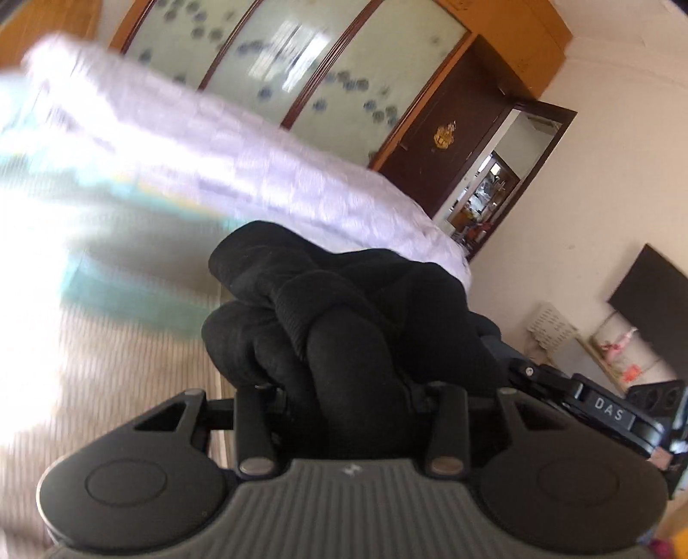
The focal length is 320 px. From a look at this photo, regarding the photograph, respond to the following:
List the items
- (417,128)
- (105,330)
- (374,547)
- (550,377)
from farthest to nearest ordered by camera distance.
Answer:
(417,128) > (105,330) > (550,377) > (374,547)

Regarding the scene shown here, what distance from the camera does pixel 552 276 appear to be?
1.658m

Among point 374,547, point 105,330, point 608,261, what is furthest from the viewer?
point 608,261

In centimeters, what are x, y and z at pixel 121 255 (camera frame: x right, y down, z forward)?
(-33.9, -5.7, 37.9)

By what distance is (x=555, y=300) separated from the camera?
159.5cm

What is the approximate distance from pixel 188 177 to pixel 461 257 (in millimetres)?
1030

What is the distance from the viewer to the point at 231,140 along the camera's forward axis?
0.845m

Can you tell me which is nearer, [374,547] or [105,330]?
[374,547]

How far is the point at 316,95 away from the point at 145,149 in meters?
1.494

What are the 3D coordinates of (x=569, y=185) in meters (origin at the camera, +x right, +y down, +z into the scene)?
(1.422, -0.711, 1.657)

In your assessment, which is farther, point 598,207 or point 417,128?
point 417,128

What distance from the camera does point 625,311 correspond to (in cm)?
116.8

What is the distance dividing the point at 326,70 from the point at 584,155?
70.15 inches

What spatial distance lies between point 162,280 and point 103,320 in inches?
4.92

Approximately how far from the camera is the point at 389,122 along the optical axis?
2010 millimetres

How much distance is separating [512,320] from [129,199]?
199.9 centimetres

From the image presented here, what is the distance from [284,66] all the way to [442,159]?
60.97 inches

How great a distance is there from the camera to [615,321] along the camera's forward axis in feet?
4.014

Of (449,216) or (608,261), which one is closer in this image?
(608,261)

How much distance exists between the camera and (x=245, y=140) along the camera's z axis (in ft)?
2.871

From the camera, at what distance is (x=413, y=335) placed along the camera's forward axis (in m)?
0.138

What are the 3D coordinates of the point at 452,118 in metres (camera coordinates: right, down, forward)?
(0.830, -1.461, 2.286)

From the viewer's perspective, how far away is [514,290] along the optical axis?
188.2 centimetres
